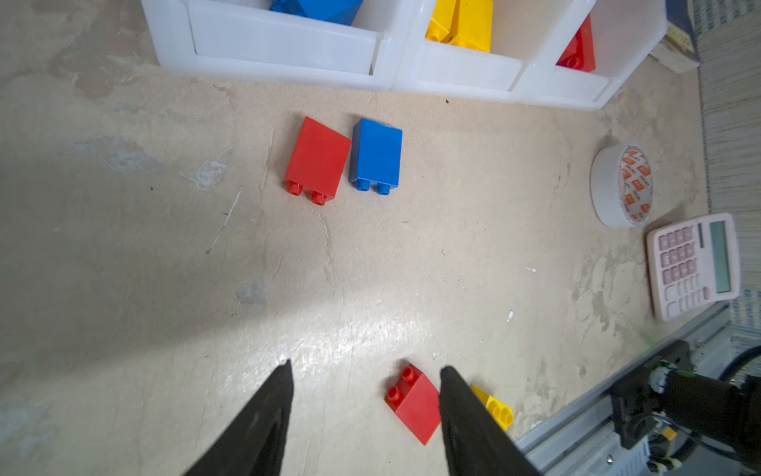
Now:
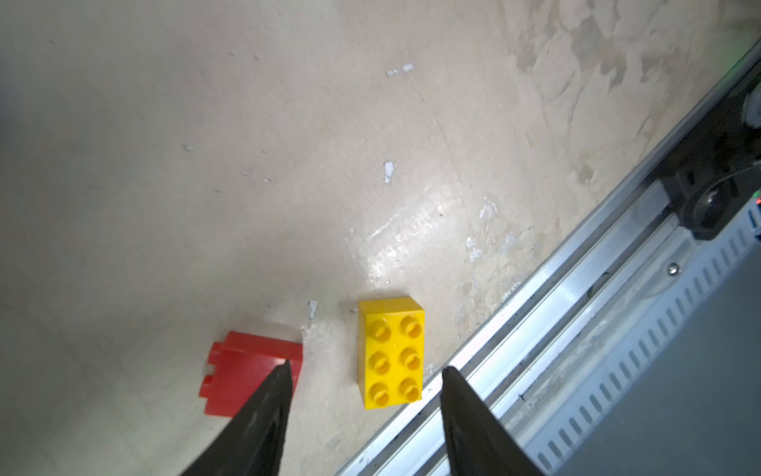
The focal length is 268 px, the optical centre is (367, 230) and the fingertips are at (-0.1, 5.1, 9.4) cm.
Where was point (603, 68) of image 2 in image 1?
[600, 319]
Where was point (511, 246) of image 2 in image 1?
[544, 394]
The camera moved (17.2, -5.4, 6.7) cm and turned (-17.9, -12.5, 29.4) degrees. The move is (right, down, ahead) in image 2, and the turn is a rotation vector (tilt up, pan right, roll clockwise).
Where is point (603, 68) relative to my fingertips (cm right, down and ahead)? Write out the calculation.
Same point in image 1: (600, 319)
Lens distortion: small
Corrected for the turn = (600, 319) rotated by (17.9, 12.5, -29.4) degrees = (730, 69)
Disparity in x = 730 - 603 = 127 px
Pixels from centre = 730 - 367 = 363 px
Depth = (focal length * move right - pixels from centre * move ahead) / disparity = (268 * 17.2 - 363 * 6.7) / 127 = (4609.6 - 2432.1) / 127 = 2177.5 / 127 = 17.1 cm
Right of the camera: about 15.1 cm
Down from the camera: about -9.6 cm
Offset = (right, down, depth) - fingertips = (15.1, -9.6, 17.1) - (-0.1, 5.1, 9.4) = (15.2, -14.7, 7.7) cm
Is that point where the fingertips would close? no
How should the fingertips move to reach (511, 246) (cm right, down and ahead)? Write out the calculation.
Same point in image 1: (544, 394)
Lens distortion: small
Corrected for the turn = (544, 394) rotated by (17.9, 12.5, -29.4) degrees = (668, 189)
Disparity in x = 668 - 511 = 157 px
Pixels from centre = 668 - 367 = 301 px
Depth = (focal length * move right - pixels from centre * move ahead) / disparity = (268 * 17.2 - 301 * 6.7) / 157 = (4609.6 - 2016.7) / 157 = 2592.9 / 157 = 16.5 cm
Right of the camera = (x - centre x) * depth / focal length = (511 - 367) * 16.5 / 268 = 8.9 cm
Down from the camera = (y - centre y) * depth / focal length = (246 - 230) * 16.5 / 268 = 1.0 cm
Offset = (right, down, depth) - fingertips = (8.9, 1.0, 16.5) - (-0.1, 5.1, 9.4) = (9.0, -4.1, 7.1) cm
Is that point where the fingertips would close? no
